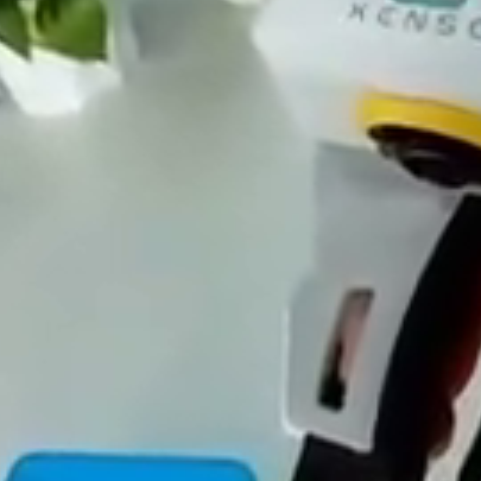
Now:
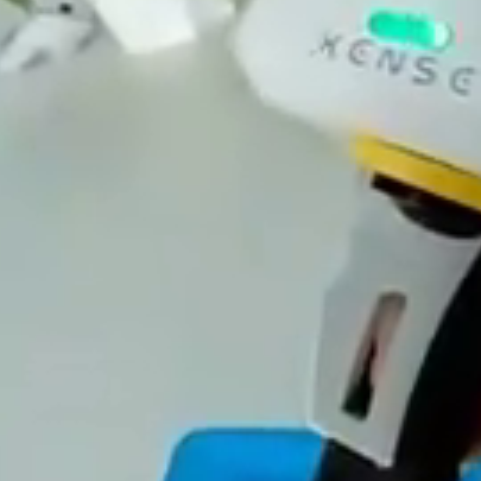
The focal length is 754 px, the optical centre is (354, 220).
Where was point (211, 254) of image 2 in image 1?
[82, 301]
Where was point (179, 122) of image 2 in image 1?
[67, 181]
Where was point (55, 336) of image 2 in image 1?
out of view
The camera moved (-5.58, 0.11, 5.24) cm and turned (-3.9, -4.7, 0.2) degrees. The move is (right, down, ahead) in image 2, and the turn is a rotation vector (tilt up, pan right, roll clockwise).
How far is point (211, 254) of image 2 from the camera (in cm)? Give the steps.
In image 1: (82, 301)
Lens distortion: too large to triangulate
Estimated depth ≈ 43.3 cm
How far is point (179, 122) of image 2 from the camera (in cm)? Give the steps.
In image 1: (67, 181)
Lens distortion: too large to triangulate
Estimated depth ≈ 54.0 cm
